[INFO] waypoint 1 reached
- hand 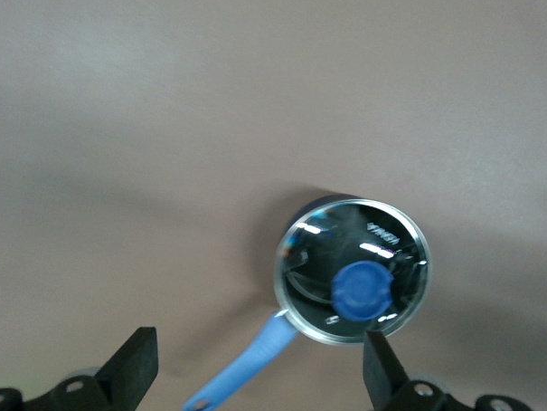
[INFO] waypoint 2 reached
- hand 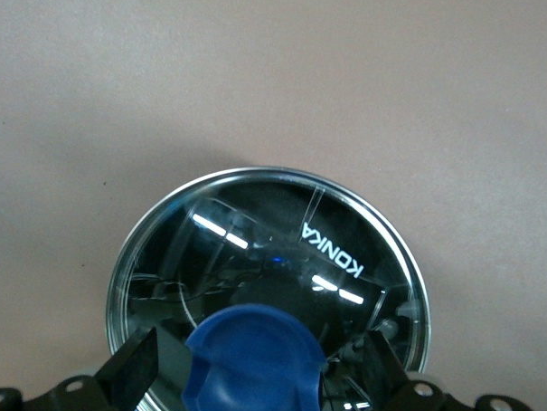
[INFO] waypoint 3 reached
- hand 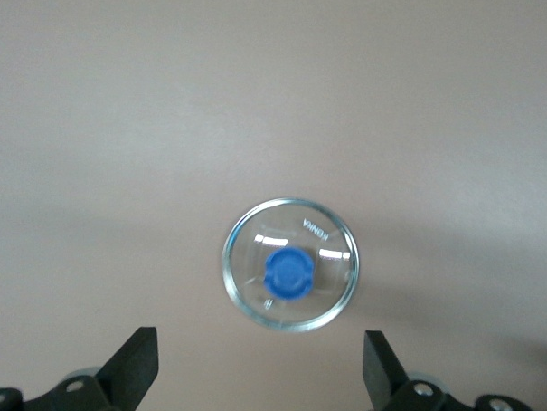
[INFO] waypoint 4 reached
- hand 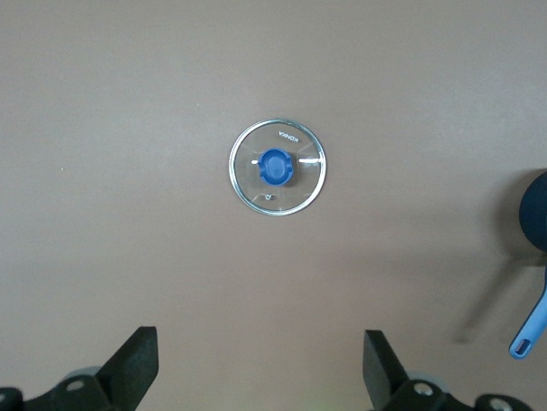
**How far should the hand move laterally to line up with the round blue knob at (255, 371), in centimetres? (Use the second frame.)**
Left by 0.2 centimetres.

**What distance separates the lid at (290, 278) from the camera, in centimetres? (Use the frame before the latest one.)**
40.0 centimetres.

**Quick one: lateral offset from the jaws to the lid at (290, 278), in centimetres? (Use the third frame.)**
Right by 1.9 centimetres.

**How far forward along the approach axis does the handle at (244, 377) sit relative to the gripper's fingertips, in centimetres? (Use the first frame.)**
22.2 centimetres.

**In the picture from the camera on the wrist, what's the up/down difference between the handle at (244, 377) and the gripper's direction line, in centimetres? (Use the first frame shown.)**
Down by 13.9 centimetres.

